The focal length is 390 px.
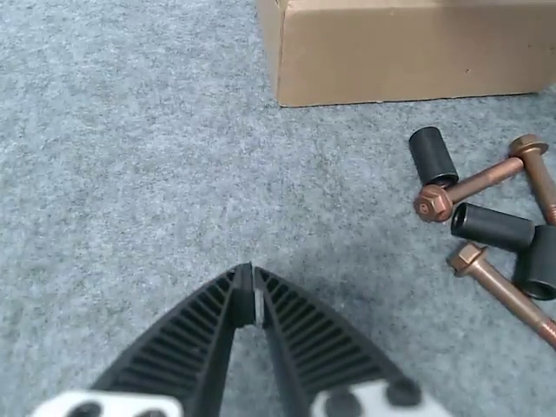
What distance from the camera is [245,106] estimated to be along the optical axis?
0.818 ft

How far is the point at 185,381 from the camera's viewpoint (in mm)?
81

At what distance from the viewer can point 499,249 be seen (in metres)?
0.207

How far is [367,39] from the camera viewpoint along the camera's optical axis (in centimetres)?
21.4

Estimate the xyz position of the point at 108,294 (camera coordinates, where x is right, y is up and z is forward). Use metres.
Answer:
(-0.078, -0.040, 0.182)

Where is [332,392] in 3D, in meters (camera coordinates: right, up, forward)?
(0.011, -0.035, 0.076)

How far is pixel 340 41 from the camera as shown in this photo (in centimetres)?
21.3

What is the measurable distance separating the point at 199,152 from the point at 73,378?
0.420 ft

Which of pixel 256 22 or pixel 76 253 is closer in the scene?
pixel 76 253

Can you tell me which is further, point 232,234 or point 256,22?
point 256,22

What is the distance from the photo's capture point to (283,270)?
0.194 meters

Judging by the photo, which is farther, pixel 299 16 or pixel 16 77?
pixel 16 77

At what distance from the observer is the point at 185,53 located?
27.1cm

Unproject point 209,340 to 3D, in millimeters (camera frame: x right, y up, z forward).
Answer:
(-16, -31, 94)

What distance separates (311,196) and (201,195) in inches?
2.38

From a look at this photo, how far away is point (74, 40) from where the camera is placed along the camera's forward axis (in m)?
0.270

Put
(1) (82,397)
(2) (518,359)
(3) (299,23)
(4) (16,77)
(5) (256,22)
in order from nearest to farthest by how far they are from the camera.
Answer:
(1) (82,397) < (2) (518,359) < (3) (299,23) < (4) (16,77) < (5) (256,22)

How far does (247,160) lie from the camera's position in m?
0.227

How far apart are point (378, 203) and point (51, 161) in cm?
18.2

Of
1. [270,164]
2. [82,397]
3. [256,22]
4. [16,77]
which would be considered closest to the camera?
[82,397]

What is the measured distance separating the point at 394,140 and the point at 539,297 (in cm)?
11.4

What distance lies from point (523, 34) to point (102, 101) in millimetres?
252

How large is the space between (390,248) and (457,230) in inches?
1.35
